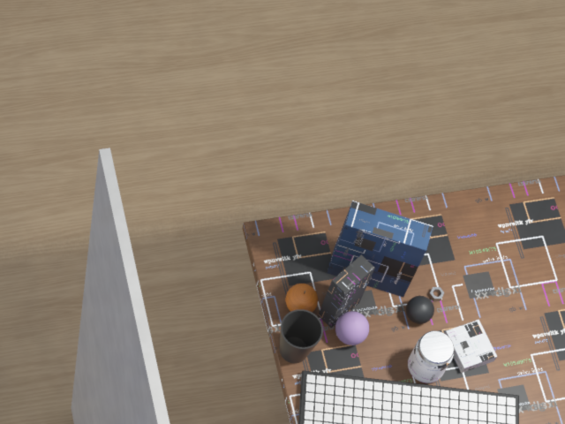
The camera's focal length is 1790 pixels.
(1) How far from the ball at <419, 309> is the box at <381, 246>?
1. 17 cm
2. 10 cm
Solution: 1.
(2) Judging from the image, how far is the spot at <36, 69> from the spot at <44, 119>?
1. 16 cm
2. 7 cm
Solution: 1.
(3) What's the camera's distance to the ball at <419, 309>?
1. 354 cm
2. 723 cm
3. 3015 cm
4. 1476 cm
Solution: 1.
